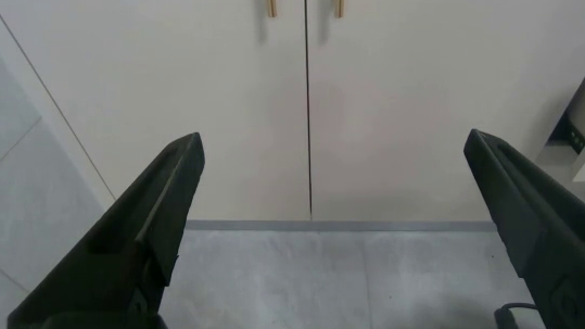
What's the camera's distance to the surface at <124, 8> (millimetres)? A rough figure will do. Its depth is about 459 millimetres.
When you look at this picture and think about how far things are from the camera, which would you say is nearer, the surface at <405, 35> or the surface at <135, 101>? That's the surface at <405, 35>.
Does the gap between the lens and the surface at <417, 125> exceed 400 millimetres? yes
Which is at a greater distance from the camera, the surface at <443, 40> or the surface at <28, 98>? the surface at <28, 98>
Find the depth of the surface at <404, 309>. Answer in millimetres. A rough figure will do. It's 711 millimetres away.
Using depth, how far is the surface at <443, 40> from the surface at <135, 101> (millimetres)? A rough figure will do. 465 millimetres
